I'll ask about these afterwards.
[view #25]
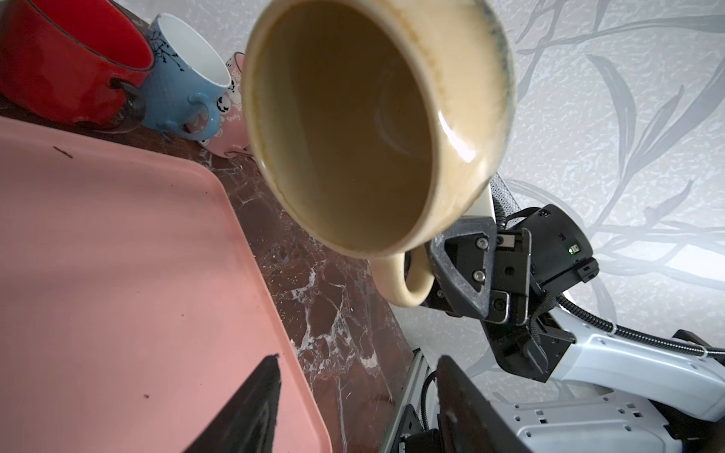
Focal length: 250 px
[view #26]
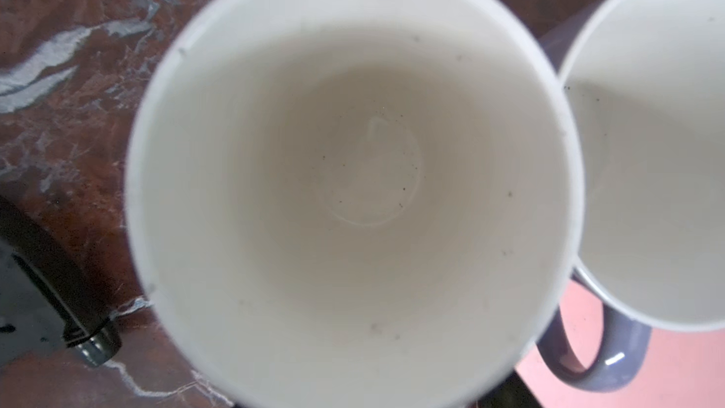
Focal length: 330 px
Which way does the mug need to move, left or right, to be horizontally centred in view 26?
left
